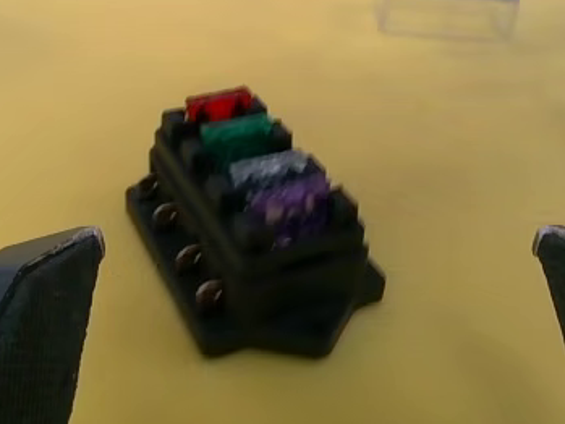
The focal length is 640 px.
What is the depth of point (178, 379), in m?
0.144
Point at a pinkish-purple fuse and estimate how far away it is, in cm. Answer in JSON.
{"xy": [290, 207], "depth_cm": 14.8}
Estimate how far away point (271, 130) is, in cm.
17.4
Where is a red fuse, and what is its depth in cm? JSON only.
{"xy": [219, 106], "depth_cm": 18.2}
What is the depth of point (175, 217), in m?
0.176
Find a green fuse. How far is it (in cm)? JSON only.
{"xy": [240, 138], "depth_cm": 17.0}
